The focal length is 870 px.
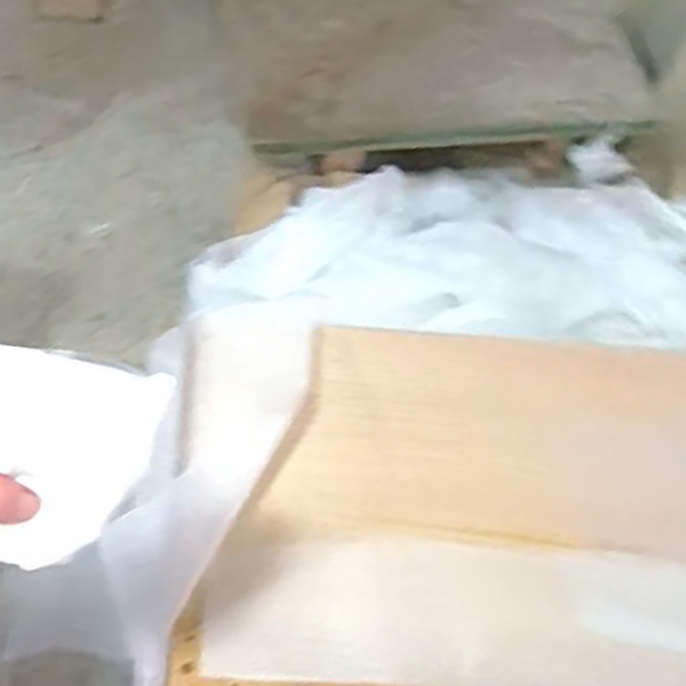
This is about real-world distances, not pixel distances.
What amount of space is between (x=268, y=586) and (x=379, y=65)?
1.19 meters

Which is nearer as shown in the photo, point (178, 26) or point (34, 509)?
point (34, 509)

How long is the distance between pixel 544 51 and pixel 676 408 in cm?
99.4

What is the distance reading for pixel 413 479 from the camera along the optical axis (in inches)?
35.88

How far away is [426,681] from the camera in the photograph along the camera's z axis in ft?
2.64

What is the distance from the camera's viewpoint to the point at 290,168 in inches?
62.96

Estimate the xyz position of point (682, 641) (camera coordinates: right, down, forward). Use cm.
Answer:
(30.1, 27.1, 87.1)

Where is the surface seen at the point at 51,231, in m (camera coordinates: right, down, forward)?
(-0.563, -0.217, 1.598)

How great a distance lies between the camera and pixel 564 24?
1820mm

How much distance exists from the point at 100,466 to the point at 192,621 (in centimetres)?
42.6

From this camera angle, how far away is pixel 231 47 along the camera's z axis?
1.76 metres

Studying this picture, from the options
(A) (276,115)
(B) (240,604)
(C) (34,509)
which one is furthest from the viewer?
(A) (276,115)

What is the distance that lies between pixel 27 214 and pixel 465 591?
1.16 meters

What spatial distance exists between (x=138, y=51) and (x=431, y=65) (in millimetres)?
644

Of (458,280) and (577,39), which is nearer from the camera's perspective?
(458,280)

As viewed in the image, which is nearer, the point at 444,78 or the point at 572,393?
the point at 572,393

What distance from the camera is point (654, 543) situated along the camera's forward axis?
0.93 m

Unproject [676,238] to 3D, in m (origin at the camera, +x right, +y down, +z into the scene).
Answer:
(0.548, -0.179, 1.593)

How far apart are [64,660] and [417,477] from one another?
2.224ft

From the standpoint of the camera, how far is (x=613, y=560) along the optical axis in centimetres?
90.9

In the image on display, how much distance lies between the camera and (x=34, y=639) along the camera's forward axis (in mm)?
993

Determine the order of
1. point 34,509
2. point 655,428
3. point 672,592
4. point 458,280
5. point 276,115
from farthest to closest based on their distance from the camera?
point 276,115 → point 458,280 → point 655,428 → point 672,592 → point 34,509

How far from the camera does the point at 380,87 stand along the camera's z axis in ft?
5.54
